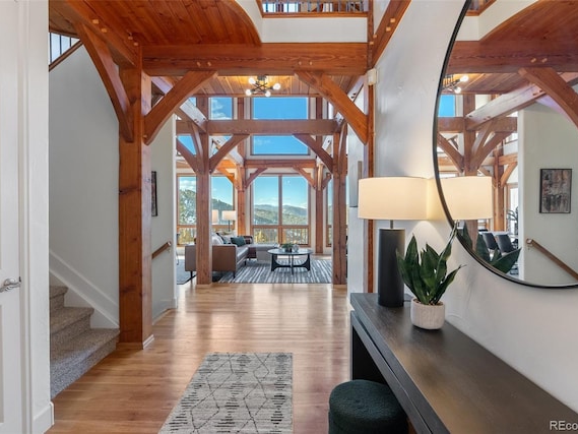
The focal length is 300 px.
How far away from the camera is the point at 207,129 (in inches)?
226

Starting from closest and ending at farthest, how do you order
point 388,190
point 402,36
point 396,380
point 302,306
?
point 396,380
point 388,190
point 402,36
point 302,306

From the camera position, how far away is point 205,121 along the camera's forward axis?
5677mm

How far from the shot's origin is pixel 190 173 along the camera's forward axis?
1098cm

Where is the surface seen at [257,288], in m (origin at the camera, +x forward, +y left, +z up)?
(5.17, 0.55, -1.24)

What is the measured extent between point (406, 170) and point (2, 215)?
2396 mm

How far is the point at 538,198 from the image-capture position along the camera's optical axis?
3.16 ft

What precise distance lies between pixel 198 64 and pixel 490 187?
2.84 m

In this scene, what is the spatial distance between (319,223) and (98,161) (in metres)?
7.59

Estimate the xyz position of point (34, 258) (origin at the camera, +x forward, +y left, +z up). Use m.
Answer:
(1.73, 1.47, -0.24)

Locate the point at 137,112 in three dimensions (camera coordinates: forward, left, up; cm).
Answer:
(291, 147, 102)

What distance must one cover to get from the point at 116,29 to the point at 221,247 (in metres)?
4.25

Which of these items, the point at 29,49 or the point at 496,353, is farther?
the point at 29,49

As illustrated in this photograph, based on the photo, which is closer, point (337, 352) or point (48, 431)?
point (48, 431)

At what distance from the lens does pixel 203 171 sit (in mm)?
5654

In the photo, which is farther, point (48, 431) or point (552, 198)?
point (48, 431)

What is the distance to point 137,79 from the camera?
292 centimetres

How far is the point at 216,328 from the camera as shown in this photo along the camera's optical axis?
11.0ft

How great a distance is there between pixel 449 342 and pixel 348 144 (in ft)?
12.4

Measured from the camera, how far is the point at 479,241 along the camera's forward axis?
127 cm

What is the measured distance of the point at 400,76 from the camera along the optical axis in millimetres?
2199

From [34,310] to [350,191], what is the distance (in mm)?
3637

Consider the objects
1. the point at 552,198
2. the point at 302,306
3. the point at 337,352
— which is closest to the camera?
the point at 552,198
